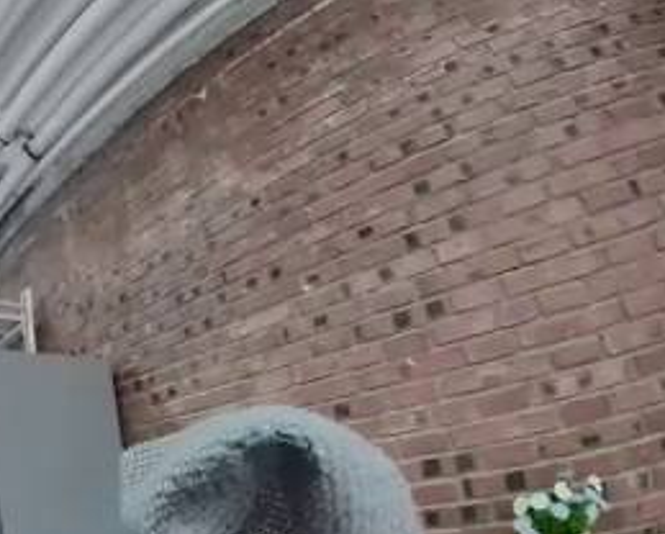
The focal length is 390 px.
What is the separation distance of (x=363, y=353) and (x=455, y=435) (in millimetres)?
291

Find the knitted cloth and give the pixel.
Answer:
(263, 476)

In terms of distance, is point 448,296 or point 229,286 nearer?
point 448,296

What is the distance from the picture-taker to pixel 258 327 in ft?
3.591

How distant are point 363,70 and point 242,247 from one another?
0.638 m

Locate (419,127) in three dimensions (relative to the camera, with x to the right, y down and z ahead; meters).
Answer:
(0.237, -0.367, 1.092)

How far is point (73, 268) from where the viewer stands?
1.465 meters

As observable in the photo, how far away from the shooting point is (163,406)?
44.49 inches

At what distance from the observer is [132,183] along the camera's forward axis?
1.438m

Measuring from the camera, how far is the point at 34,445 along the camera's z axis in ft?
2.502

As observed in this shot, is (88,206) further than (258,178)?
Yes

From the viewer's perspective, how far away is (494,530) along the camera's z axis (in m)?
0.771

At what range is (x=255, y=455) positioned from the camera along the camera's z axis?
0.083m

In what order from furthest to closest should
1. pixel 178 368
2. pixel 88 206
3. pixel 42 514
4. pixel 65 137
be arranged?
pixel 88 206 > pixel 65 137 > pixel 178 368 > pixel 42 514

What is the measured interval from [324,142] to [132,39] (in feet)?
2.591

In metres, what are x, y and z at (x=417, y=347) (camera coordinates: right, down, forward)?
(0.205, 0.183, 0.947)

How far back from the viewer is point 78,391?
3.245 feet

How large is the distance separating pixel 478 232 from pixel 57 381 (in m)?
1.228
